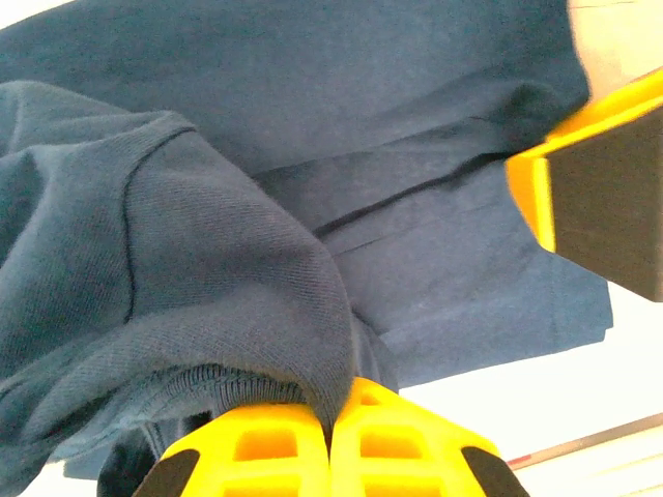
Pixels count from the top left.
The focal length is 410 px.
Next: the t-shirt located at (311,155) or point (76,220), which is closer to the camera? point (76,220)
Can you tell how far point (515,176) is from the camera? 0.153 m
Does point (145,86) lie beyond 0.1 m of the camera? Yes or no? yes
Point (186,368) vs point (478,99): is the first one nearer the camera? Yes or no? yes
